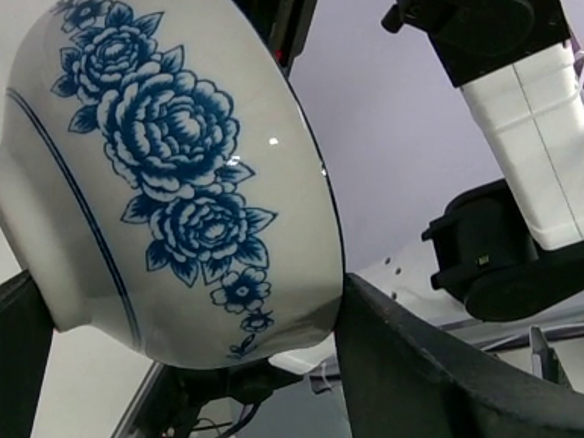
Input: Are the gripper fingertips closer than 20 mm to the blue-and-white bowl located at 178,179?
A: Yes
B: No
Output: B: No
